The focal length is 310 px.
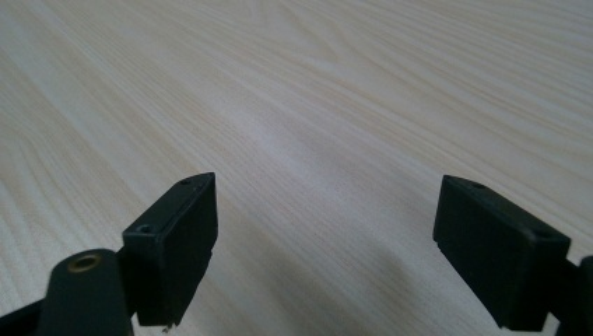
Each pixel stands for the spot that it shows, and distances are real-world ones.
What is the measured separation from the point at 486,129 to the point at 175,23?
20.0 cm

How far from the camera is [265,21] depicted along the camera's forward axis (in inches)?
7.90

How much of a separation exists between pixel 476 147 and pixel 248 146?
0.367 feet

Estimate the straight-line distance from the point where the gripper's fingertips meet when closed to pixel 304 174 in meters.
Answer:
0.031

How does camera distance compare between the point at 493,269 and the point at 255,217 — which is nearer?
the point at 493,269

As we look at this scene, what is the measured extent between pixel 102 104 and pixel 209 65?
0.063m

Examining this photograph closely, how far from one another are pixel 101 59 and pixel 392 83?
177 mm

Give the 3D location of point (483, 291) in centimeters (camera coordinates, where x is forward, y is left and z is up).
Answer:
(7.6, -4.7, -3.1)

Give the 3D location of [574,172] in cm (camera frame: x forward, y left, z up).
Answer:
(14.0, -12.9, -0.2)

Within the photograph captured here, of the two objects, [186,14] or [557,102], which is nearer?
[557,102]

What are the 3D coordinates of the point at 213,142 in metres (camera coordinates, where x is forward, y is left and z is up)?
(0.153, 0.042, 0.013)

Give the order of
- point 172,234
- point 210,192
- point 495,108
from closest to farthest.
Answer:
point 172,234, point 210,192, point 495,108

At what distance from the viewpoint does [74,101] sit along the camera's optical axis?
0.560 ft

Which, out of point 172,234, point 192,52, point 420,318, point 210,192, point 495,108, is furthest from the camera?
point 192,52

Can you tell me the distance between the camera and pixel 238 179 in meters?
0.142

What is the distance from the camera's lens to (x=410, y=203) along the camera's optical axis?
134mm

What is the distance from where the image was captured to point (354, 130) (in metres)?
0.154

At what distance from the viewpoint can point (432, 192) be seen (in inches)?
5.36

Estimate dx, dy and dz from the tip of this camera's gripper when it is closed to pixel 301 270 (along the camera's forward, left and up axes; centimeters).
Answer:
(0.8, 0.7, -3.4)

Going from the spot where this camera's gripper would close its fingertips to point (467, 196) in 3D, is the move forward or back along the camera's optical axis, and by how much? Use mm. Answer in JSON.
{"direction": "back", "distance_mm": 31}

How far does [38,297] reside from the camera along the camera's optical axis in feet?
0.389

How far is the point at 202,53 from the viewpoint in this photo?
0.614ft

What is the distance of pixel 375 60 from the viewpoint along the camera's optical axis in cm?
17.9

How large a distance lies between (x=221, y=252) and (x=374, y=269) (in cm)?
6.2

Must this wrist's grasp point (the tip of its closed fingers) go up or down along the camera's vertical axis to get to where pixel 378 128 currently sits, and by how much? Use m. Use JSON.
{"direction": "up", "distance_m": 0.027}

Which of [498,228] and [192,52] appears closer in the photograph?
[498,228]

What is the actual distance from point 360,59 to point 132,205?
5.71 inches
